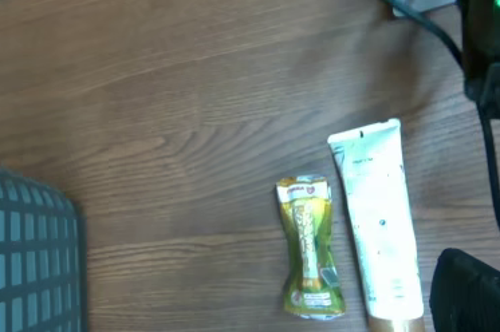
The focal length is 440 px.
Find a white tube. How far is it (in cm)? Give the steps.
Location: (365, 146)
Endpoints: (355, 239), (413, 232)
Span in the image = √((413 - 355)² + (239 - 232)²) = 58 px
Physical span ≈ 5.5 cm
Depth = focal length × physical span / span in the image = 440 × 5.5 / 58 = 41.7 cm
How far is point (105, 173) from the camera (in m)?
0.544
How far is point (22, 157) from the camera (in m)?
0.581
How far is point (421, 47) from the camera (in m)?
0.482
